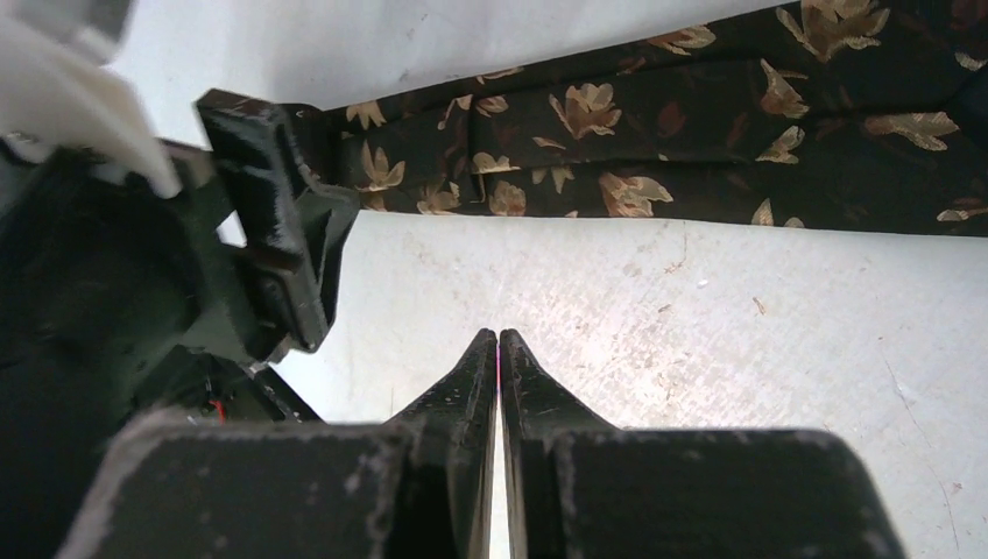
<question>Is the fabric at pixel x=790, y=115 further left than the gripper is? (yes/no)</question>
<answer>No.</answer>
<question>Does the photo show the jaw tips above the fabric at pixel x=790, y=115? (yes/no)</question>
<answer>No.</answer>
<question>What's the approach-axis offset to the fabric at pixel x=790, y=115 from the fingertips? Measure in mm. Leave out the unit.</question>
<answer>69</answer>
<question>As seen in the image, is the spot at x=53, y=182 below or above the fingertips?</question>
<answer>Above.</answer>
